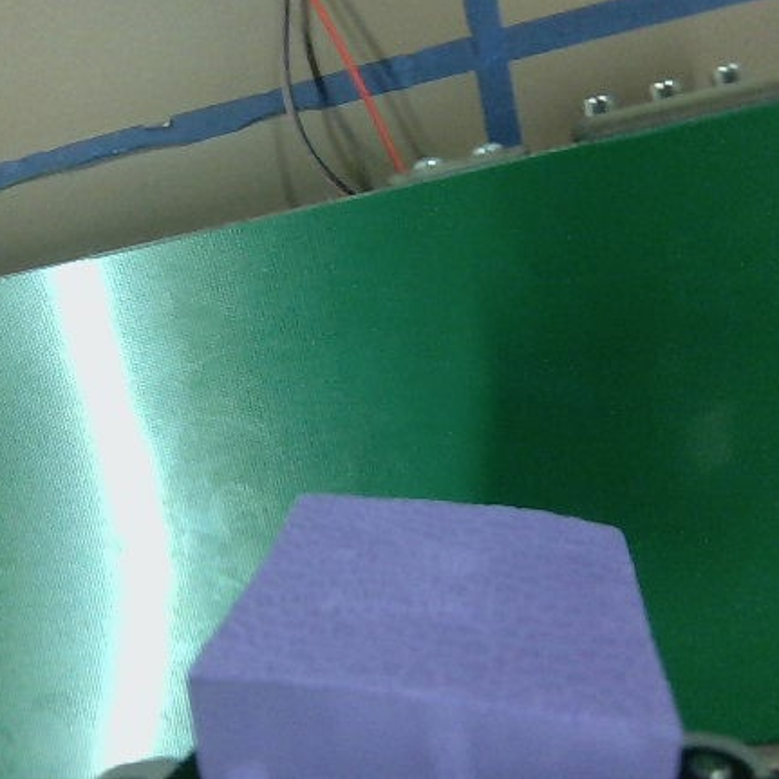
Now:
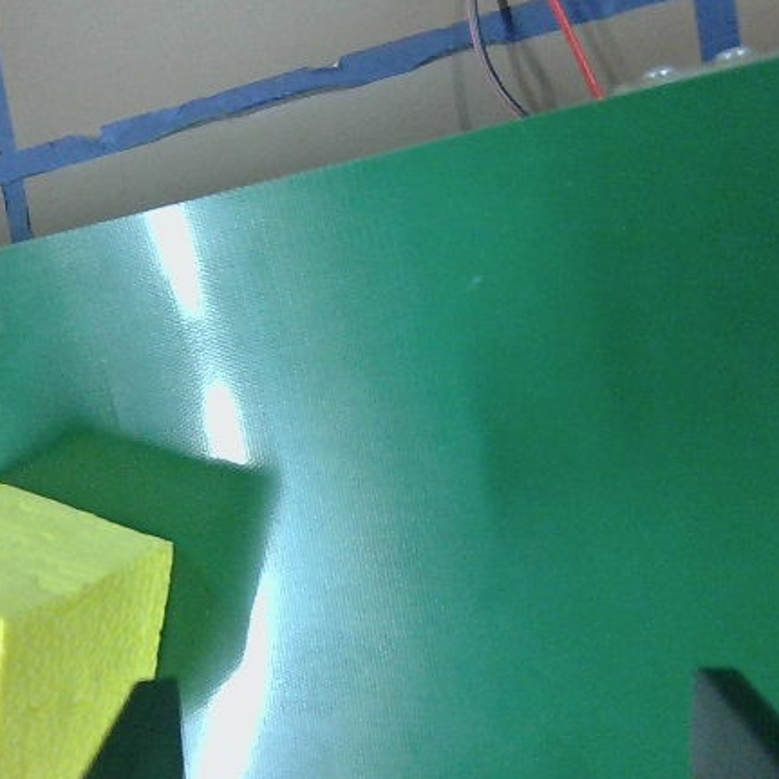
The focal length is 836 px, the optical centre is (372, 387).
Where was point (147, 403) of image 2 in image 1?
out of view
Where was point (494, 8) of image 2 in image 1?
[307, 77]
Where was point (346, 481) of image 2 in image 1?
[181, 517]
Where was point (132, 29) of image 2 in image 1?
out of view
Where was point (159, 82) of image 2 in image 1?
[0, 136]
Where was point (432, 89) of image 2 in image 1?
[256, 148]
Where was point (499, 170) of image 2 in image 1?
[296, 248]
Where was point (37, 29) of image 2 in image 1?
out of view
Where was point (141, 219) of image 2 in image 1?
out of view
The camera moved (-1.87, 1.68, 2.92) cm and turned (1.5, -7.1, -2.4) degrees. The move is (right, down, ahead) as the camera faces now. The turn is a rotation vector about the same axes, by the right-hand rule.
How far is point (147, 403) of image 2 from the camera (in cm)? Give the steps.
In image 1: out of view, so can't triangulate
Estimated depth ≈ 21.4 cm
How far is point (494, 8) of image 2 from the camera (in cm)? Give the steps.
In image 1: (307, 77)
Lens distortion: small
Without the rotation = (307, 77) rotated by (-1.5, 7.1, 2.4) degrees = (423, 102)
Shift in y = 102 - 8 = 94 px
Pixels from centre = 102 - 387 = -285 px
Depth = (focal length · move down - pixels from centre · move ahead) / shift = (836 · 1.68 - (-285) · 2.92) / 94 = (1404.48 - (-832.2)) / 94 = 2236.68 / 94 = 23.8 cm
